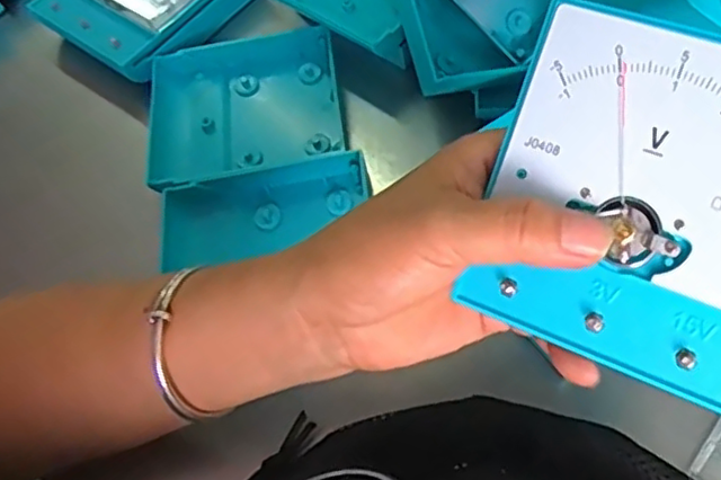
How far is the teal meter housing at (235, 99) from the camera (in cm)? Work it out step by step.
Opposite edges: (148, 125), (338, 90)
Real size: about 12.2 cm
Size in pixels = sqrt((338 - 148)^2 + (125 - 90)^2) = 193 px
Focal length: about 690 px
Distance = focal length * real size / size in pixels = 690 * 12.2 / 193 = 43.6 cm
